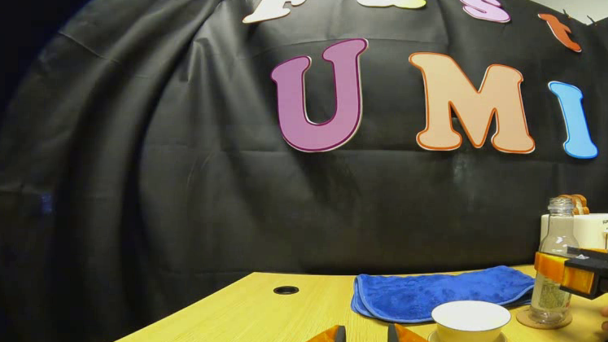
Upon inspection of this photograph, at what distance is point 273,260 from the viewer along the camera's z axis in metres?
0.626

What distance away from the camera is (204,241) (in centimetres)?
63.5

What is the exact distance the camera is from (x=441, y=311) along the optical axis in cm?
20.5

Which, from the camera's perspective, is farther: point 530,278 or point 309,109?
point 309,109

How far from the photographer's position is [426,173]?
0.557 meters

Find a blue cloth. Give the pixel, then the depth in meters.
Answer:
(438, 293), 0.314 meters

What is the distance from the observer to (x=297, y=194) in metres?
0.633

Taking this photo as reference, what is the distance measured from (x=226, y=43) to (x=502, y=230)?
102.9cm

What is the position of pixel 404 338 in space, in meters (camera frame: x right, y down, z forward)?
(0.050, 0.102, 0.105)

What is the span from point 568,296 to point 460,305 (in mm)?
162

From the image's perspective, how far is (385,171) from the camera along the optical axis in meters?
0.584

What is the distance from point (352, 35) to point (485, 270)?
778mm

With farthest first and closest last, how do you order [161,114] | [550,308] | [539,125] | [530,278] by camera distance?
[161,114] → [539,125] → [530,278] → [550,308]

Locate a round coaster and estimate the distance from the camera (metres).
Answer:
(522,317), 0.203 metres

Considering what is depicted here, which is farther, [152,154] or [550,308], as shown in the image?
[152,154]

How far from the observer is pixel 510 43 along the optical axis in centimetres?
55.1

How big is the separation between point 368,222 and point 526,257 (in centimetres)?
45.2

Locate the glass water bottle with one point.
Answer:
[560, 234]

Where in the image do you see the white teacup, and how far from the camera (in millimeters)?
[470,322], 168 millimeters

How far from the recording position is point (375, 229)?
57.5cm

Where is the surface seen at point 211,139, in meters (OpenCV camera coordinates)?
(-0.259, -0.105, 0.689)
